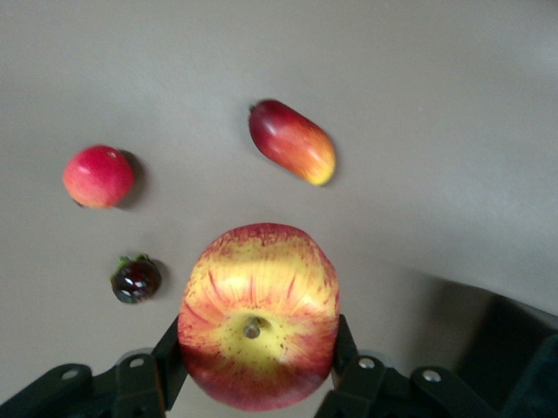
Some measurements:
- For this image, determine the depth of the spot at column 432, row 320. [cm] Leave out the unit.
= 45.2
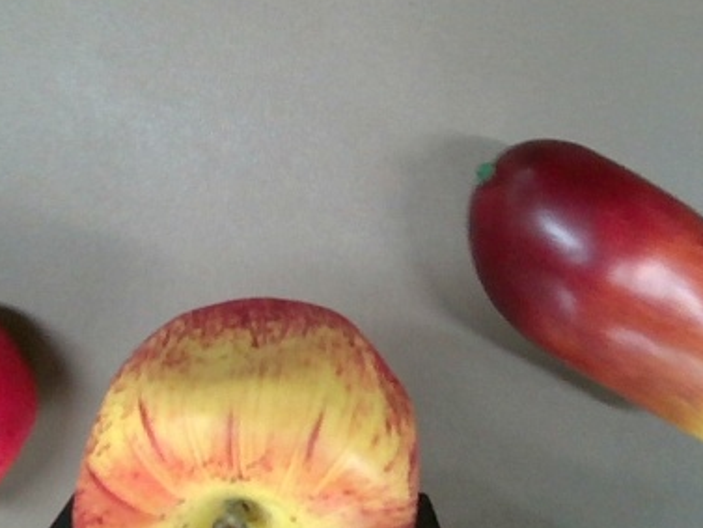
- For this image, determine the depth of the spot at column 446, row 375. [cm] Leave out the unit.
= 28.0
